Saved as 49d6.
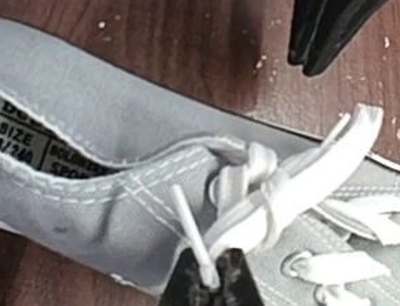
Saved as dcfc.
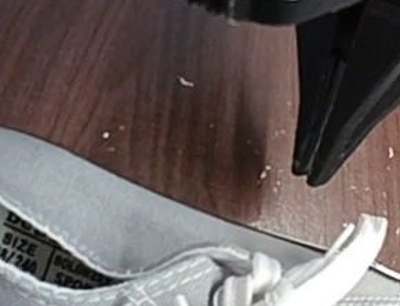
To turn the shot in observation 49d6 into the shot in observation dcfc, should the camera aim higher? yes
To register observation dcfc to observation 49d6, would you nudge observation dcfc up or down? up
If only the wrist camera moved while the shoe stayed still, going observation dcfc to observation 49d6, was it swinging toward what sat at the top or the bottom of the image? the bottom
